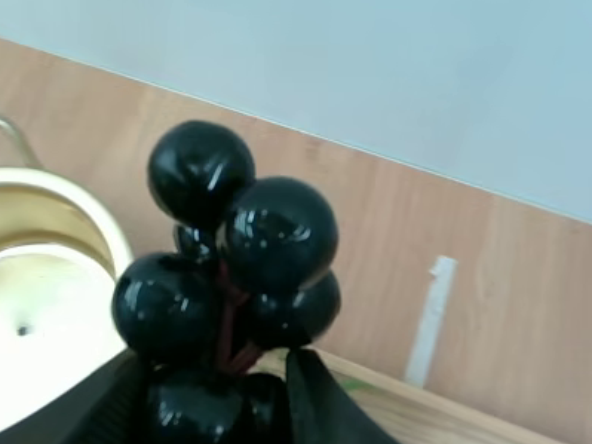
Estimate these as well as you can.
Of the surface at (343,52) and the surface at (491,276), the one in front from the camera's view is the surface at (343,52).
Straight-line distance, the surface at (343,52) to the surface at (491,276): 17.6 cm.
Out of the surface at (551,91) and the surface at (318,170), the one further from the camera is the surface at (318,170).
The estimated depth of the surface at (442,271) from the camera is 38.3 cm.
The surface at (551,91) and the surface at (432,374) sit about 17.8 cm from each other.
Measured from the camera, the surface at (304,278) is 10.5 cm away.
